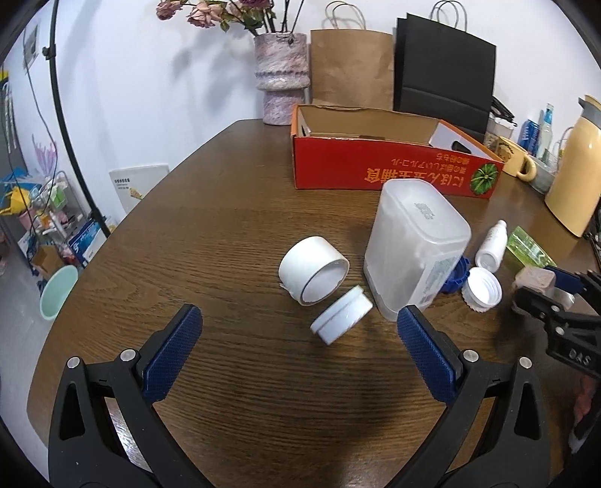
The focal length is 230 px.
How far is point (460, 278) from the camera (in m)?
0.152
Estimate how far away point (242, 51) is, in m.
0.468
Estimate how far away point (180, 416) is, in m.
0.099
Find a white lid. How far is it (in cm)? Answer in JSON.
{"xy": [351, 307], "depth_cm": 12.7}
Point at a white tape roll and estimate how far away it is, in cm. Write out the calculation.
Position in the image: (311, 270)
Opposite edges: (289, 293), (333, 247)
Span in pixels = sqrt((333 - 289)^2 + (293 - 247)^2) = 64 px
Physical span: about 4.1 cm
Depth = focal length * physical span / span in pixels = 230 * 4.1 / 64 = 14.7 cm
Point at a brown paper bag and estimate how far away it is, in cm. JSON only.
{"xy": [351, 61], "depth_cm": 41.5}
